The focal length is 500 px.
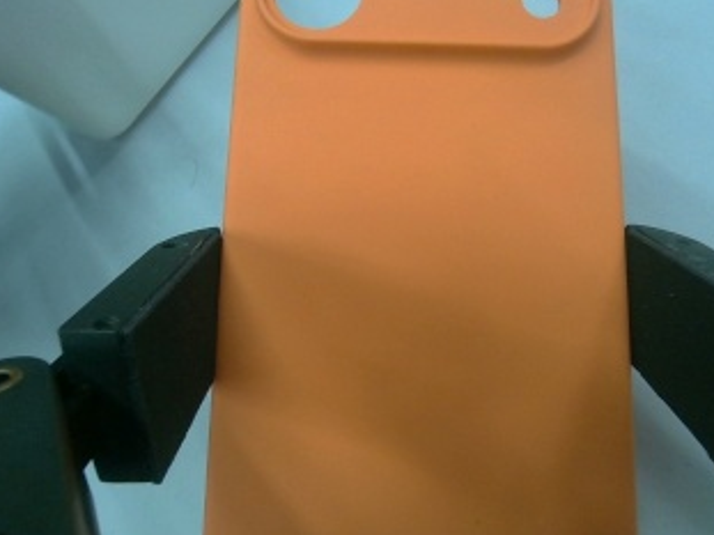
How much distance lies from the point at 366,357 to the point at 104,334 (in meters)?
0.042

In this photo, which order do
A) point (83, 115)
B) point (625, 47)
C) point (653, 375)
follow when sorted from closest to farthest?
point (653, 375), point (625, 47), point (83, 115)

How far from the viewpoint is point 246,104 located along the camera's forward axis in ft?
0.305

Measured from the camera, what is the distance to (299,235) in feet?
0.298

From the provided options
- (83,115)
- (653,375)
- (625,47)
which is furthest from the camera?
(83,115)

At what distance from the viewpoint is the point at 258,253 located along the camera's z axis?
0.091 meters

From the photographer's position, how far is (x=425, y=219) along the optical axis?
8.9 cm

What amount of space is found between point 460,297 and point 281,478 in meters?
0.044

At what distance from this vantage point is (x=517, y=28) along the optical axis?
90mm

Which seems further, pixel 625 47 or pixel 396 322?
pixel 625 47

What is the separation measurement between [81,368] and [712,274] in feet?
0.292

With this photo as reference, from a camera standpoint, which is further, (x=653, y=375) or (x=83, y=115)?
(x=83, y=115)

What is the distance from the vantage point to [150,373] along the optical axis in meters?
0.069

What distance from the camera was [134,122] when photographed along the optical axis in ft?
0.919

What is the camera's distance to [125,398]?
0.066m

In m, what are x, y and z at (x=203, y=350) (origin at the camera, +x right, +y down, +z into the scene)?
(-0.025, 0.014, 0.085)

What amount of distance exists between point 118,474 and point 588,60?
4.06 inches

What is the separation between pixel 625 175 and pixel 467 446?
103mm

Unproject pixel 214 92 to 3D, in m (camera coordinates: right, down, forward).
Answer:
(-0.071, -0.088, 0.255)

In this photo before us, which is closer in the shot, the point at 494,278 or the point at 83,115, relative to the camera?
the point at 494,278

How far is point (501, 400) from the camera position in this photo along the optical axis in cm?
8.6

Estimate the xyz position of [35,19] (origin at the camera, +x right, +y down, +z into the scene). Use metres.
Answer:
(-0.136, -0.105, 0.218)

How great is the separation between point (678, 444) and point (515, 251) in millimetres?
74
